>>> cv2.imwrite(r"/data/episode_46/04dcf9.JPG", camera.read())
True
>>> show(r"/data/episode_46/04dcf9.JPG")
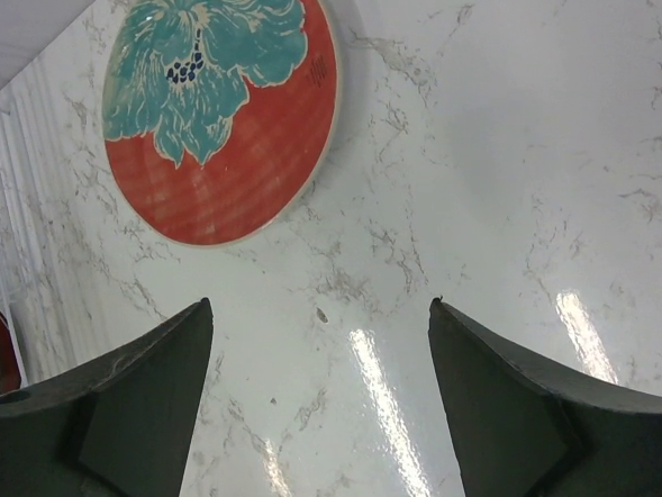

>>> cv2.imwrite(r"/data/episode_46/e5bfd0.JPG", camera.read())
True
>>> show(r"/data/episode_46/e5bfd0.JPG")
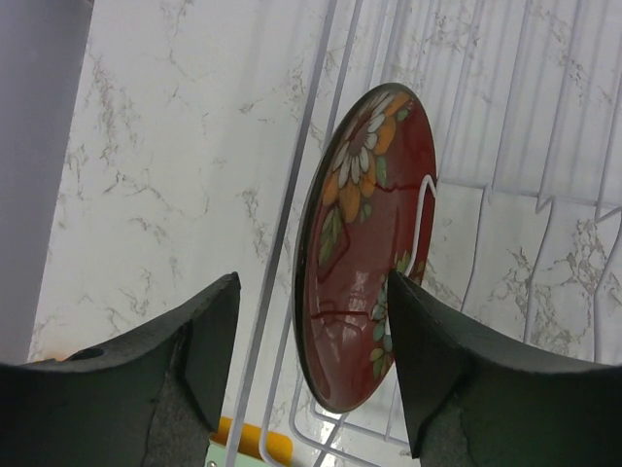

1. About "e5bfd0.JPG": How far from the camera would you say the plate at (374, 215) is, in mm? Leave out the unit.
194
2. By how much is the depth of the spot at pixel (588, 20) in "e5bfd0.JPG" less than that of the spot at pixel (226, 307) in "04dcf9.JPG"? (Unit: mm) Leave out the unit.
98
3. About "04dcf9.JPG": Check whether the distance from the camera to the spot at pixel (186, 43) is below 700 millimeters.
yes
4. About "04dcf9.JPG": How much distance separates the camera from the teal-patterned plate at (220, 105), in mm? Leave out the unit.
333
